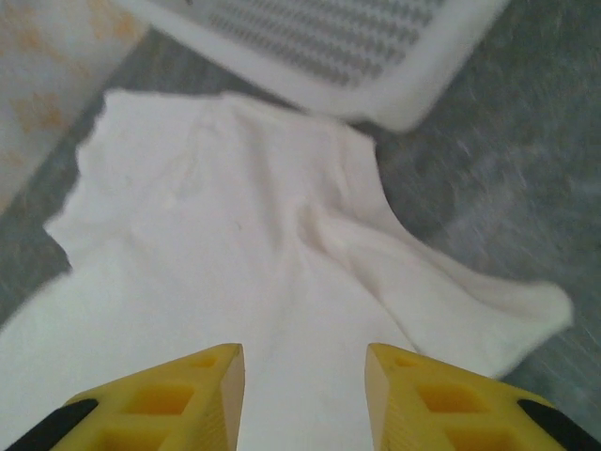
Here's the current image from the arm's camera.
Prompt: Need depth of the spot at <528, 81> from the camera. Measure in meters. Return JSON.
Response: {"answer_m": 0.219}

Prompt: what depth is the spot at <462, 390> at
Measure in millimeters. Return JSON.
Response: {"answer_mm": 70}

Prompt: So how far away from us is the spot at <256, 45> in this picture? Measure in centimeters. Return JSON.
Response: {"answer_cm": 32.6}

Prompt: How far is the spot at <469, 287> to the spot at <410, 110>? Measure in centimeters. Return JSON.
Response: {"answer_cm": 10.7}

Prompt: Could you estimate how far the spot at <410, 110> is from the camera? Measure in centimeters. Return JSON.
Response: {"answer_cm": 21.3}

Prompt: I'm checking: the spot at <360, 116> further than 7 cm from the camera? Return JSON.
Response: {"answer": true}

